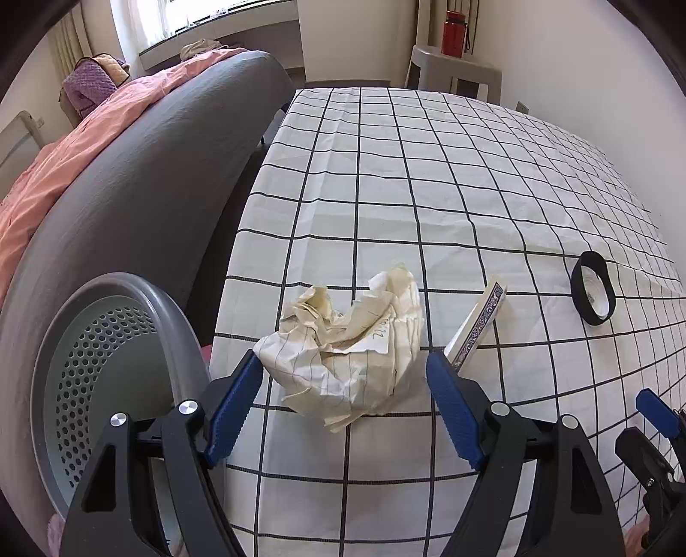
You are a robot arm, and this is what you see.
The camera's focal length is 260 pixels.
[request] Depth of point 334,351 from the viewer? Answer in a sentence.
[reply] Along the camera's viewing axis, point 334,351 is 0.116 meters out.
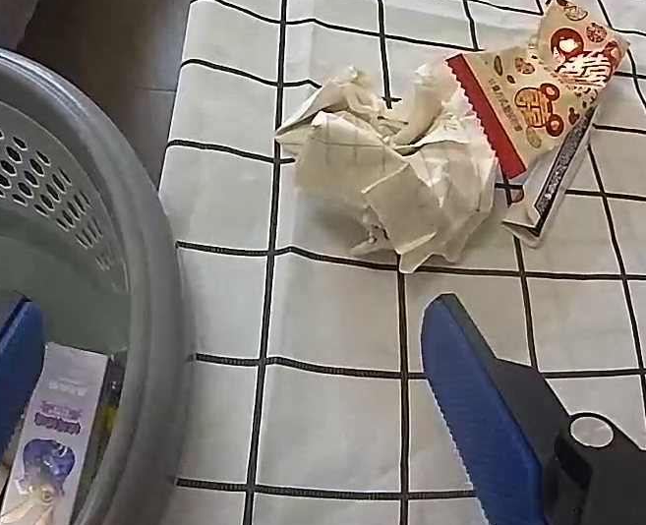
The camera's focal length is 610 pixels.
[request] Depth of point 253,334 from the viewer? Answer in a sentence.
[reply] Along the camera's viewing axis, point 253,334 is 0.187 meters out.
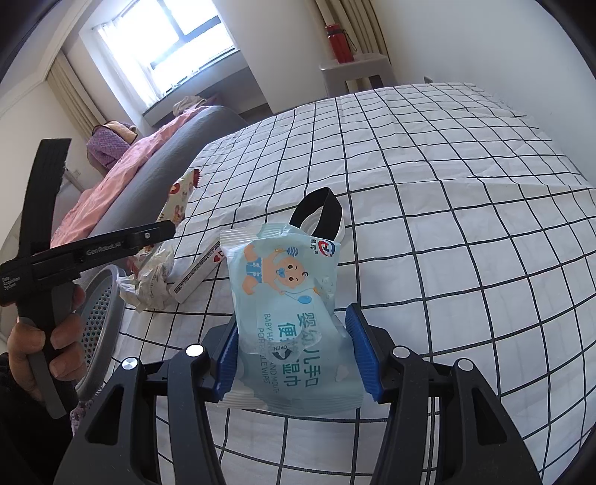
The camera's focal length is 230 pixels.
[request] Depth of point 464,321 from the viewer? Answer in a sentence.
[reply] Along the camera's viewing axis, point 464,321 is 0.116 meters out.
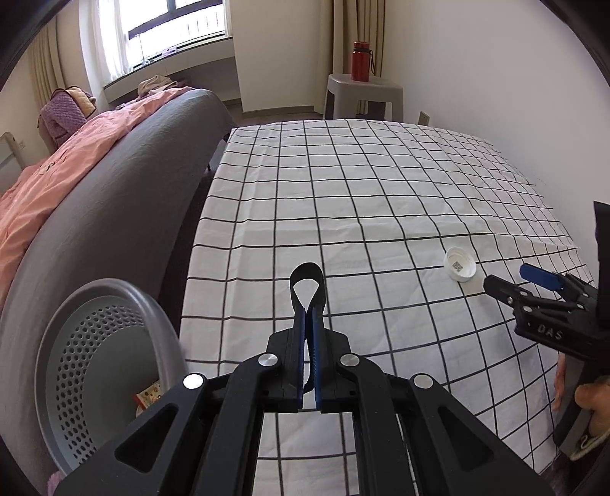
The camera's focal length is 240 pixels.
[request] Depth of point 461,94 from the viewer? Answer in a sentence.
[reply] Along the camera's viewing axis, point 461,94 is 0.612 meters out.
